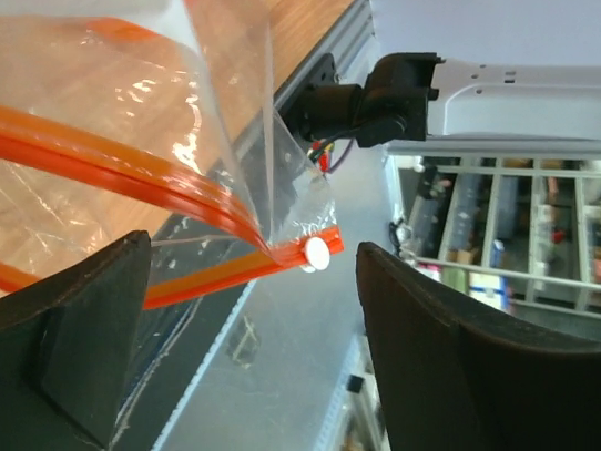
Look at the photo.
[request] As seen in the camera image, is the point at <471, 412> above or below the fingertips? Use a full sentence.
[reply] In the camera image, the point at <471, 412> is below the fingertips.
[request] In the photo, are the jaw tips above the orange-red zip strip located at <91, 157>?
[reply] No.
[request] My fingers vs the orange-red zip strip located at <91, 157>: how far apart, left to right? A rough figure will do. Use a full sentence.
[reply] The lateral move that lines the hand up with the orange-red zip strip located at <91, 157> is 3cm left.
